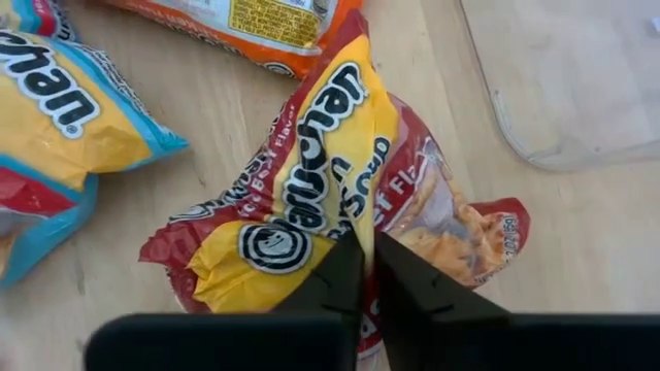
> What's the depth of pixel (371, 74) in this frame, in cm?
10.4cm
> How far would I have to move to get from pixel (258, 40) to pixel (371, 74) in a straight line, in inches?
2.4in
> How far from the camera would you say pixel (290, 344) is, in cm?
3.6cm
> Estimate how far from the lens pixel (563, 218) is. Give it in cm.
15.0cm
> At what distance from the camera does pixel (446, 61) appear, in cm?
15.9cm
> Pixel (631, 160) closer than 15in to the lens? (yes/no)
Yes
